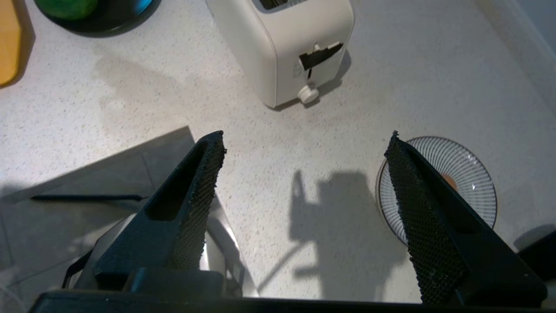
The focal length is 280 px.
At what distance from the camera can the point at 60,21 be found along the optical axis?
44.0 cm

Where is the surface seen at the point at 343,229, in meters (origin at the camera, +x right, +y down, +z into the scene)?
(0.098, 0.109, 0.417)

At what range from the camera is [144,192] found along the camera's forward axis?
419 mm

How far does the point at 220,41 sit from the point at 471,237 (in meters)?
0.475

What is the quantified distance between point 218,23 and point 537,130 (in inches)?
22.31

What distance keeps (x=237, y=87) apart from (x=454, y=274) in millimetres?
422

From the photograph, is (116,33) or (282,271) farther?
(116,33)

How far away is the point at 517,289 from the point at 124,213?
0.446 meters

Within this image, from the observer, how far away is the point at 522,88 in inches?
19.30

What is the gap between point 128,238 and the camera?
0.074 meters

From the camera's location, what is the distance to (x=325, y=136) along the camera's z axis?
0.446 metres

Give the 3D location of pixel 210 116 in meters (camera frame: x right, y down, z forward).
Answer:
(-0.107, -0.064, 0.440)

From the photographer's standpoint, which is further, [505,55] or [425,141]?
[505,55]

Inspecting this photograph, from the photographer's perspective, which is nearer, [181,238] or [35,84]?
[181,238]

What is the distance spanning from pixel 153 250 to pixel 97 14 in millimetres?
539

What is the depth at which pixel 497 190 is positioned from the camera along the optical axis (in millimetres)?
442

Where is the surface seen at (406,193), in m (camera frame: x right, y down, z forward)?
(0.051, 0.015, 0.110)

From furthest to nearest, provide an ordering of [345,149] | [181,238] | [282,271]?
[345,149]
[282,271]
[181,238]

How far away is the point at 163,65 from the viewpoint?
0.454 m

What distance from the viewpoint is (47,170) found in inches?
15.89

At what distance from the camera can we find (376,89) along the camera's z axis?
1.542 ft

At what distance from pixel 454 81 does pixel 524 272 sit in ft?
1.681

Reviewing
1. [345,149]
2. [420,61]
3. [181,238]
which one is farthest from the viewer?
[420,61]
